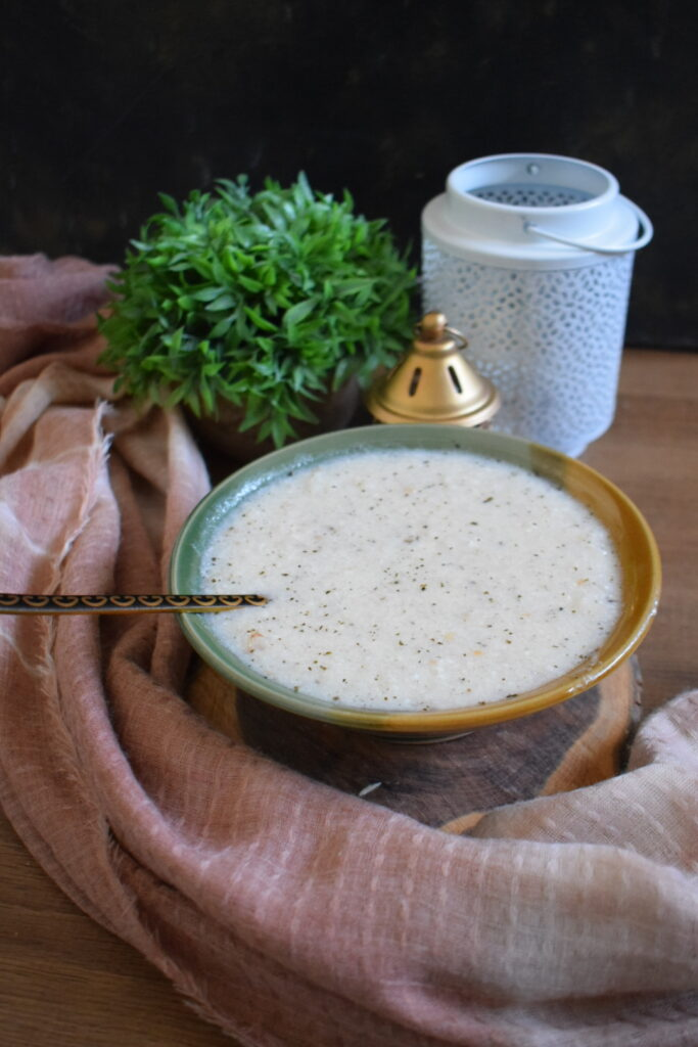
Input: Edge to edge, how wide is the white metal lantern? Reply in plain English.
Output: Close to 0.108 metres.
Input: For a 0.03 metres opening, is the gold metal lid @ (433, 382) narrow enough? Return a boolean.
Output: False
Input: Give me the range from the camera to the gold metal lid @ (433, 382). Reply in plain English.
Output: The gold metal lid @ (433, 382) sits about 0.692 metres away.
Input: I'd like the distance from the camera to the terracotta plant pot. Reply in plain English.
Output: Approximately 0.737 metres.
